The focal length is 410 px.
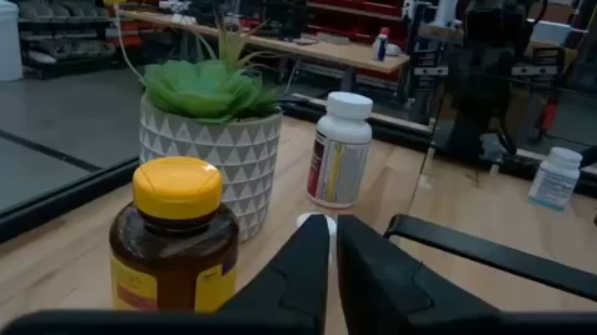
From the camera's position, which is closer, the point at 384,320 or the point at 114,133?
the point at 384,320

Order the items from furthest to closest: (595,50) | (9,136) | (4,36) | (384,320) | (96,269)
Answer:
1. (595,50)
2. (4,36)
3. (9,136)
4. (96,269)
5. (384,320)

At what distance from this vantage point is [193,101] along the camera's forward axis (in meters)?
0.321

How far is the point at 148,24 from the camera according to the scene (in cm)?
265.8

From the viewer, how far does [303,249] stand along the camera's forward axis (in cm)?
8.2

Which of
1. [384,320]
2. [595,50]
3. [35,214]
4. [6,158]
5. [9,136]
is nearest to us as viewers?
[384,320]

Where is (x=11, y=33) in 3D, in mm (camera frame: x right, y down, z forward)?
(-2361, -1108, 3310)

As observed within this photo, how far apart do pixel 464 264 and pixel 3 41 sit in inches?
160.18

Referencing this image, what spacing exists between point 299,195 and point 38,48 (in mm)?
4009

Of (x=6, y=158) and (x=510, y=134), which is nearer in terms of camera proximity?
(x=510, y=134)

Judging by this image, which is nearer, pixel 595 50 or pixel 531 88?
pixel 531 88

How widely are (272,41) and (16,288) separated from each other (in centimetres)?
222.2

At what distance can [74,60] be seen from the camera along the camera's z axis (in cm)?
383.8

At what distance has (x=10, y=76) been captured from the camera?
11.255 feet

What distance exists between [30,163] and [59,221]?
222.3cm

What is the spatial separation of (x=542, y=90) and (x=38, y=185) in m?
2.220

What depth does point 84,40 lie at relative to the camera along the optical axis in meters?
3.936

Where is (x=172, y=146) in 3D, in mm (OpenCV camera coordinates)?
(-106, -17, 339)

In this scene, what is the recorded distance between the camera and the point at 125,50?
3.969 meters

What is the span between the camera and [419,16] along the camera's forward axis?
7.791 ft

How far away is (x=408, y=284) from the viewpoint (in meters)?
0.067

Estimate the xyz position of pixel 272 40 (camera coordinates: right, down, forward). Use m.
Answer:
(-0.158, -0.758, 2.418)

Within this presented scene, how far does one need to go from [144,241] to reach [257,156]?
6.76 inches
